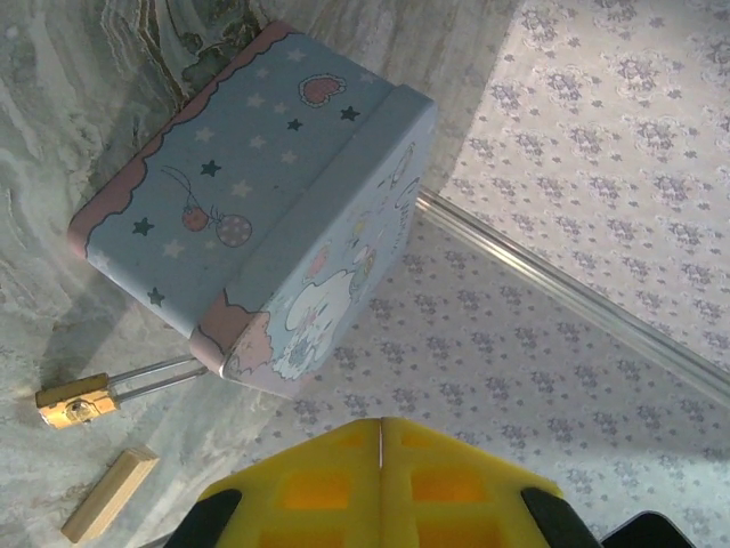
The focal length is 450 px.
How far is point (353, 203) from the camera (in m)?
0.155
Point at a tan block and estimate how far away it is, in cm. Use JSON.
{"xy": [108, 494], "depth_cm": 28.6}
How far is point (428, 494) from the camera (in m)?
0.071
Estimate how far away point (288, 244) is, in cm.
14.6
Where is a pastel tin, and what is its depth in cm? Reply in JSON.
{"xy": [262, 217], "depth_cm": 15.0}
